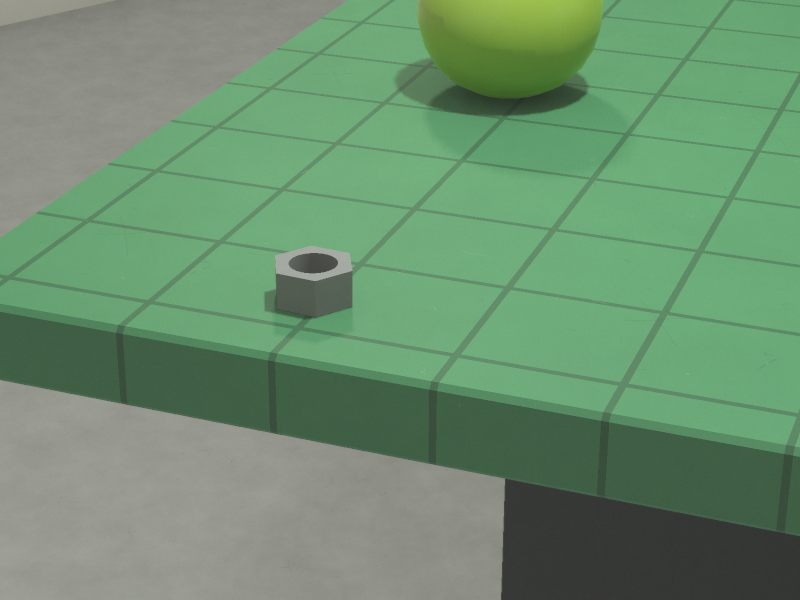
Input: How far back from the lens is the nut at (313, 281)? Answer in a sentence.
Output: The camera is separated from the nut at (313, 281) by 605 mm.
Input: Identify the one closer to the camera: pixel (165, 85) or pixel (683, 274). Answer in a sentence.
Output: Checking pixel (165, 85) against pixel (683, 274), the one with less depth is pixel (683, 274).
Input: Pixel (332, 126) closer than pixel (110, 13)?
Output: yes
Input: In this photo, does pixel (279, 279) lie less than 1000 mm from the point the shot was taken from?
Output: yes
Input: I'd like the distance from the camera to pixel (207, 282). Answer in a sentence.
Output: Pixel (207, 282) has a depth from the camera of 636 mm.
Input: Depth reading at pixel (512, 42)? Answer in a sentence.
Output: The camera is separated from pixel (512, 42) by 772 mm.
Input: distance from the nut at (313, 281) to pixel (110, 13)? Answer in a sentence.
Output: The vector from the nut at (313, 281) to pixel (110, 13) has a length of 2887 mm.
